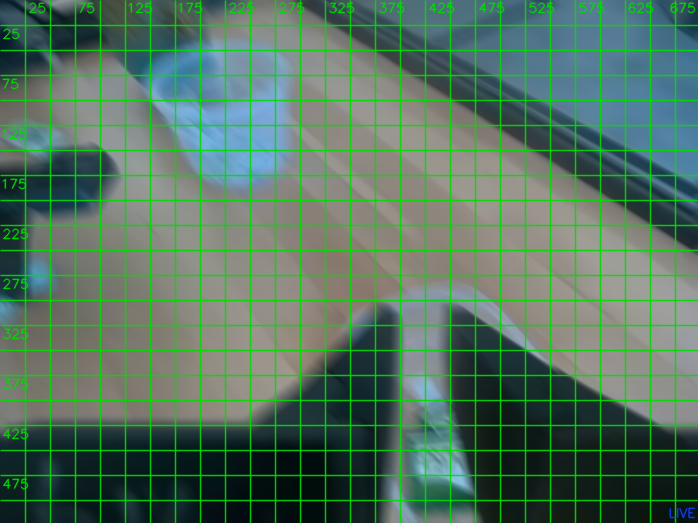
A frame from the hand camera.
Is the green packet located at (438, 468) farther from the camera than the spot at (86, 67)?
no
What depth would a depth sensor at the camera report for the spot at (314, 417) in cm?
6.1
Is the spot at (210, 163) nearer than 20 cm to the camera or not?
no
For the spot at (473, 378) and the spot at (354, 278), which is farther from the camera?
spot at (354, 278)
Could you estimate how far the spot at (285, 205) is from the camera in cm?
40.1
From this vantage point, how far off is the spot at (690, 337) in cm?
29.9
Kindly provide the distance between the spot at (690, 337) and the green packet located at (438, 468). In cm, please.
19.3
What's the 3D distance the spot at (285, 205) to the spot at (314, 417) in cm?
35.0
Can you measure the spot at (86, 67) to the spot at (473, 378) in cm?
64.7
